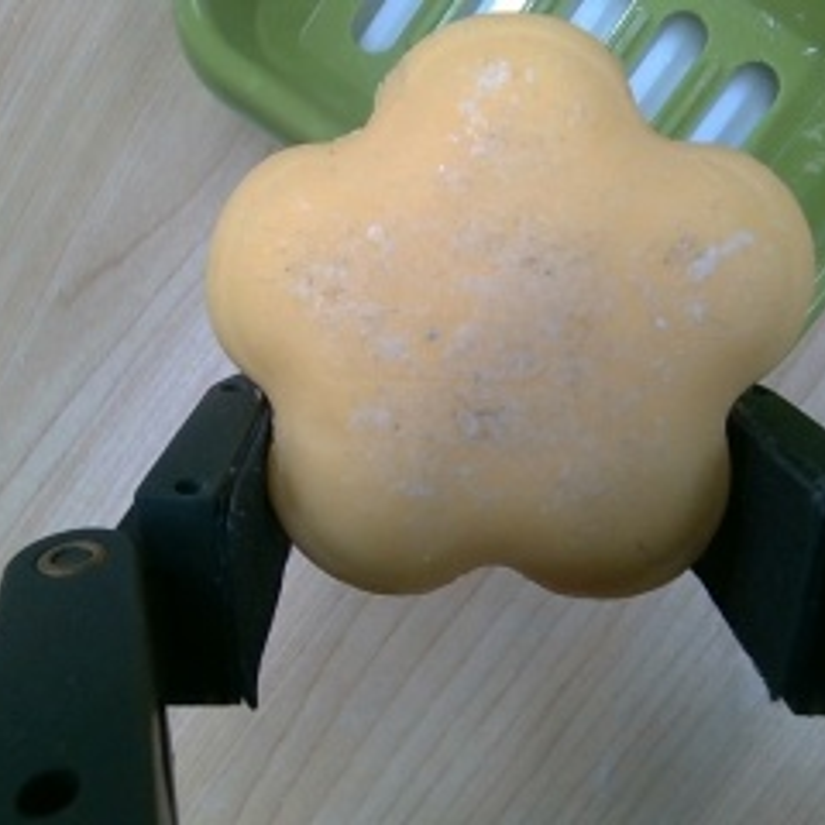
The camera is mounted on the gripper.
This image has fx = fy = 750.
The breadth of the flower-shaped orange soap seen at (513, 273) is about 5.4 cm.
Measured from the camera, the flower-shaped orange soap seen at (513, 273) is 6.3 cm away.
